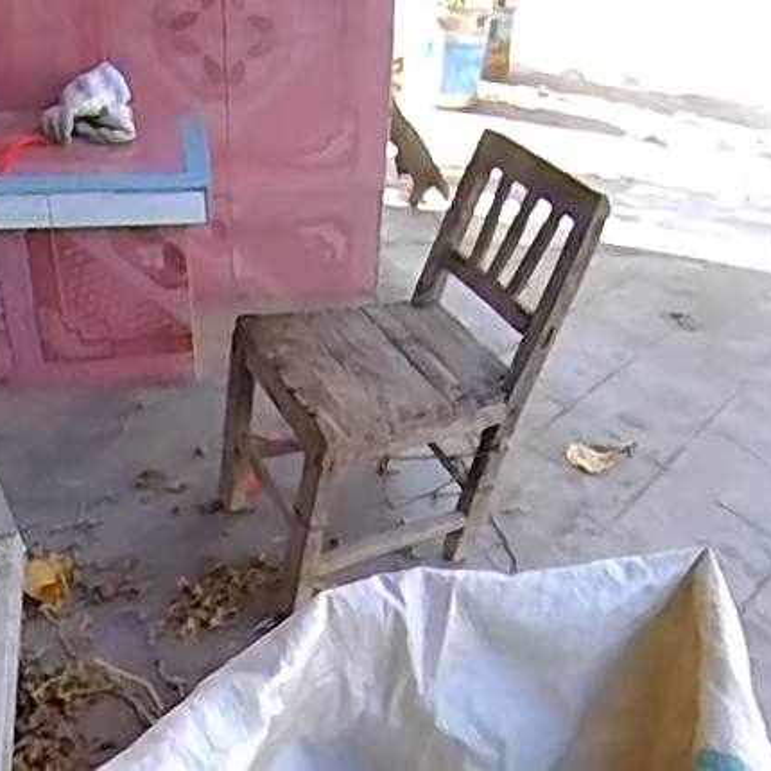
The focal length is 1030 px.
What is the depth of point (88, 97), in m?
1.718
